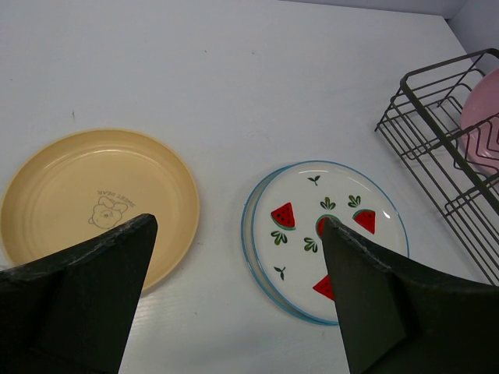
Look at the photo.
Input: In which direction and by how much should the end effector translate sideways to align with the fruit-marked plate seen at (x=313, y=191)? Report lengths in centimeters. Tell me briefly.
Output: Estimate: 8.8 cm right.
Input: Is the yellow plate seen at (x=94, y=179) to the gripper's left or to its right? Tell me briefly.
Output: For the yellow plate seen at (x=94, y=179), it's left.
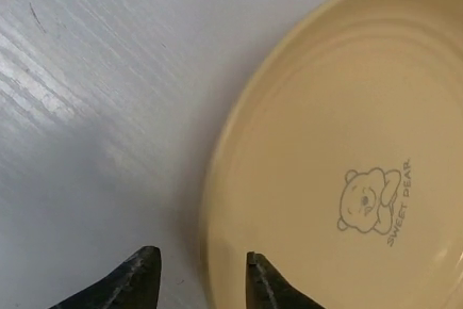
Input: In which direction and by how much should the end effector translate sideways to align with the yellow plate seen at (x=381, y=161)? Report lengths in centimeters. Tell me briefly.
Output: Estimate: 8.5 cm right.
